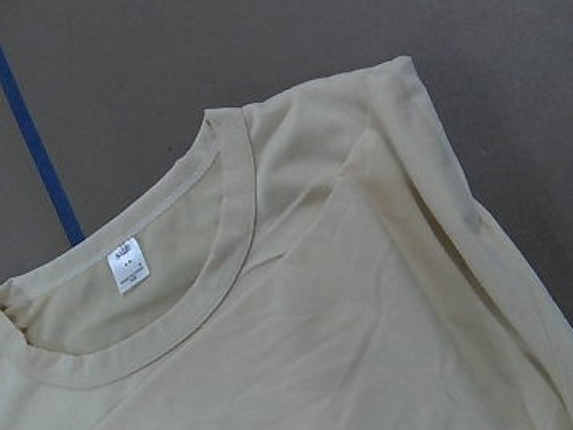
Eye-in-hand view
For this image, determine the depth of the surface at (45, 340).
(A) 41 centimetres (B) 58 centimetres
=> A
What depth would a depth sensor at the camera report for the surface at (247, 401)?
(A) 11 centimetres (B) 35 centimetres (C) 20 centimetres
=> B
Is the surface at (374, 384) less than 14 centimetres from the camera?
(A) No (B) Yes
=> A
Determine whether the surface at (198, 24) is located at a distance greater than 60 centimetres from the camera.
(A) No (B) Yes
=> A
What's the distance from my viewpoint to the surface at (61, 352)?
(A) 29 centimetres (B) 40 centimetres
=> B
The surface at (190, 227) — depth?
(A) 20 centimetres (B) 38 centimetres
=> B
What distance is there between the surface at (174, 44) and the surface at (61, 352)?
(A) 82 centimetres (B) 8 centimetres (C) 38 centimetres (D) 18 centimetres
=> D
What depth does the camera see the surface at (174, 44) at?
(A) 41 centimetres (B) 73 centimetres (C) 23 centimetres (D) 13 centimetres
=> A
